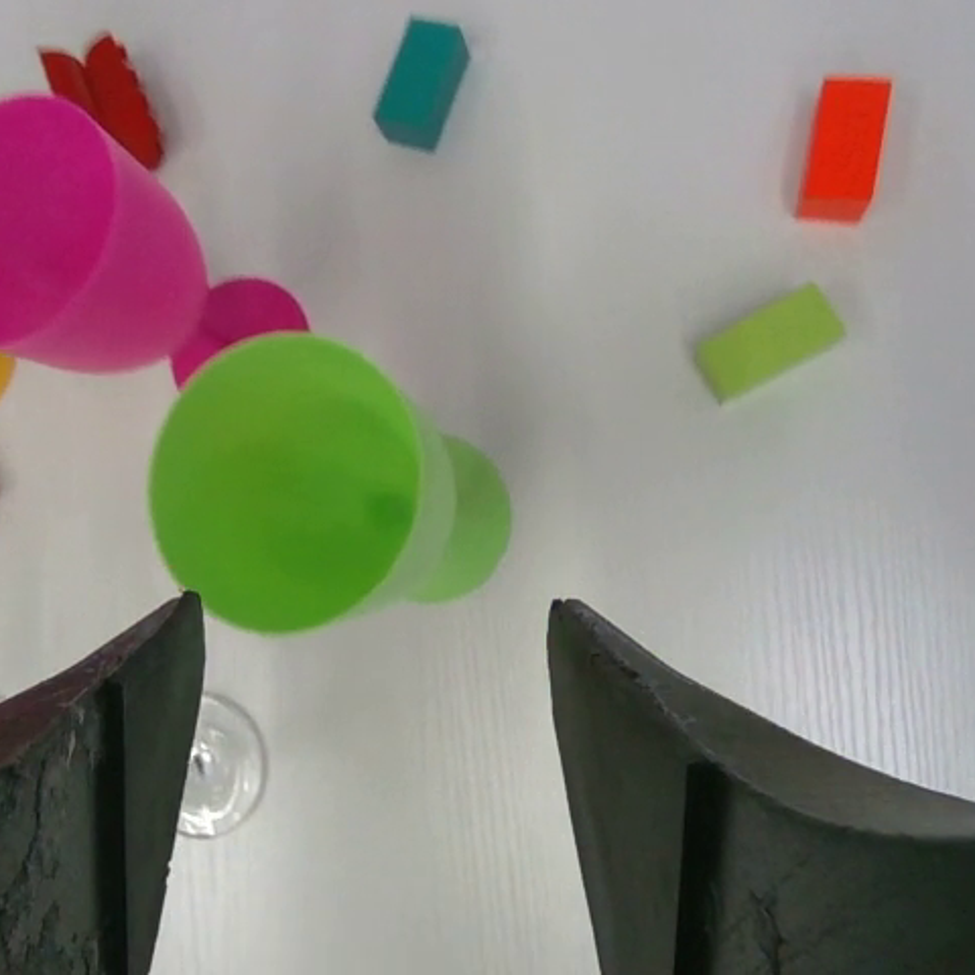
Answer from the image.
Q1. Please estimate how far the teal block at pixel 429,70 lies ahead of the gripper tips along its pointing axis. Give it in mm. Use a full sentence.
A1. The approach depth from the fingertips to the teal block at pixel 429,70 is about 322 millimeters.

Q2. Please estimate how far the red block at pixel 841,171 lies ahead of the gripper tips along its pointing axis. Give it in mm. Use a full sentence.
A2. The approach depth from the fingertips to the red block at pixel 841,171 is about 238 millimeters.

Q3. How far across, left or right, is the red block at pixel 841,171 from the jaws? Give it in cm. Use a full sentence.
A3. The horizontal offset in the image from the tool tip to the red block at pixel 841,171 is 18.0 centimeters right.

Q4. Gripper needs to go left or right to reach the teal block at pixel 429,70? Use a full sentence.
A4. With the gripper as reference, the teal block at pixel 429,70 sits to the right.

